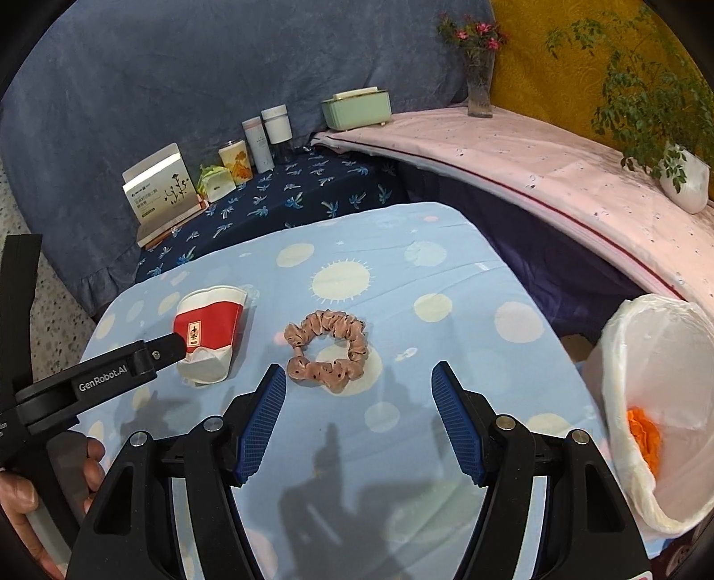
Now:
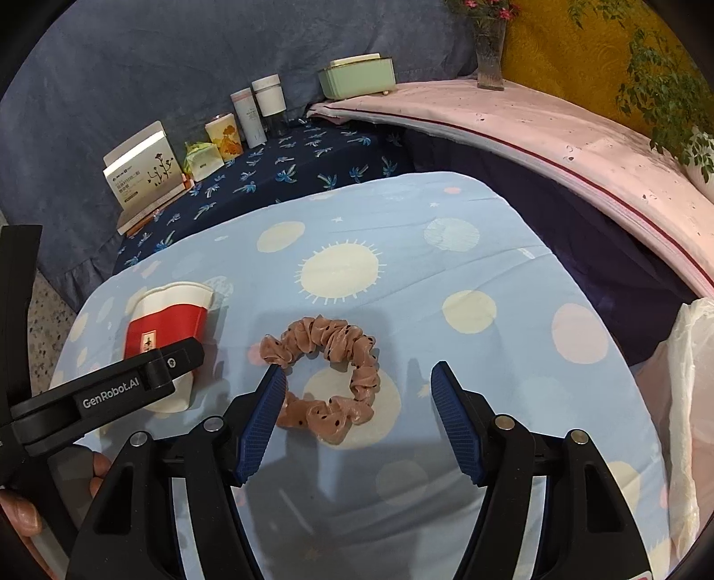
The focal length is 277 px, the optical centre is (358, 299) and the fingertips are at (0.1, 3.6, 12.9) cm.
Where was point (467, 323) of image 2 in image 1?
[431, 315]
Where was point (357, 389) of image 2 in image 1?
[352, 354]
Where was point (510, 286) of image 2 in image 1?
[466, 289]
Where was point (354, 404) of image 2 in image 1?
[350, 364]
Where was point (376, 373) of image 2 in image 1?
[365, 345]
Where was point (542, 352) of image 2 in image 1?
[486, 334]
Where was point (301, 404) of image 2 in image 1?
[315, 364]
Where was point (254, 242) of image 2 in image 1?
[274, 259]
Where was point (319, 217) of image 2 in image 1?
[325, 240]
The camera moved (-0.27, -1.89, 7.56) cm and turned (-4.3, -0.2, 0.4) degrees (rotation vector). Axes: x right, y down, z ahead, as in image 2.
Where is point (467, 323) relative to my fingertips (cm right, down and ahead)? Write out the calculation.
Same point in image 1: (431, 315)
Lens distortion: too large to triangulate
Depth by eye ≈ 15.9 cm
Right of the camera ≈ 6.6 cm
Down from the camera ≈ 1.4 cm
From the fingertips = (right, down, depth) − fingertips = (6.6, 1.4, 15.9) − (0.1, 3.6, 12.9) = (6.5, -2.2, 3.0) cm
Between the fingers? no
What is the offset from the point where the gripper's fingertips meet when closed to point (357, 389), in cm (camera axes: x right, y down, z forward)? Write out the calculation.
Same point in image 1: (352, 354)
Lens distortion: small
With the camera's turn undone = (352, 354) rotated by (4.3, 0.2, -0.4) degrees = (353, 333)
Disparity in y = 333 − 389 = -56 px
Pixels from centre = 333 − 299 = 34 px
Depth = (focal length × move down − pixels from centre × move ahead) ÷ disparity = (277 × (-1.89) − 34 × 7.56) ÷ (-56) = (-523.53 − 257.04) ÷ (-56) = -780.57 ÷ (-56) = 13.9 cm
Right of the camera ≈ -0.1 cm
Down from the camera ≈ 4.7 cm
From the fingertips = (right, down, depth) − fingertips = (-0.1, 4.7, 13.9) − (0.1, 3.6, 12.9) = (-0.2, 1.1, 1.0) cm
Between the fingers? maybe
